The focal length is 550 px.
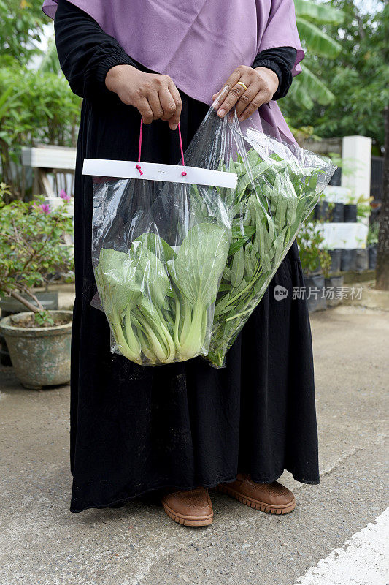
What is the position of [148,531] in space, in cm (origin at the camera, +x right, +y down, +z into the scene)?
(-14, 75, 171)

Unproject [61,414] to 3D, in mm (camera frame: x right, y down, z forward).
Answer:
(-671, 614, 2760)

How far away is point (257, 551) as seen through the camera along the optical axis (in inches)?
63.6

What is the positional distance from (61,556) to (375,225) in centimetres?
856

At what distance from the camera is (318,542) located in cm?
168

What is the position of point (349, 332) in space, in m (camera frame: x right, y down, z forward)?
(1.32, 0.34, 4.64)

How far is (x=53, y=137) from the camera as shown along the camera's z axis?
577 cm

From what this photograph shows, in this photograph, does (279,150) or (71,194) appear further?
(71,194)

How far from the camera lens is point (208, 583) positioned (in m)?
1.47

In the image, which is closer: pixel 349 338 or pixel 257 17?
pixel 257 17

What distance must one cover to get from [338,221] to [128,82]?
18.6ft

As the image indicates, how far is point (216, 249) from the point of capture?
1457mm

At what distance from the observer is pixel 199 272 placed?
1443 millimetres

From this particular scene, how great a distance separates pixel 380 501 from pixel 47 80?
483 centimetres

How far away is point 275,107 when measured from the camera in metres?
1.87

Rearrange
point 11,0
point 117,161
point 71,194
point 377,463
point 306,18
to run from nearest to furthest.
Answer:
point 117,161 → point 377,463 → point 71,194 → point 11,0 → point 306,18

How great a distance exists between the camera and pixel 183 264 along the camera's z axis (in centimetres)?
145

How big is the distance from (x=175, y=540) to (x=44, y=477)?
2.20 ft

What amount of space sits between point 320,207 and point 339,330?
1901 mm

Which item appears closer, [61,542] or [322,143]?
[61,542]

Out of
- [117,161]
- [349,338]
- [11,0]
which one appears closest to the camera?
[117,161]

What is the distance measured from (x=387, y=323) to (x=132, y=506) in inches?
147

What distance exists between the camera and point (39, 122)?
5.61 metres
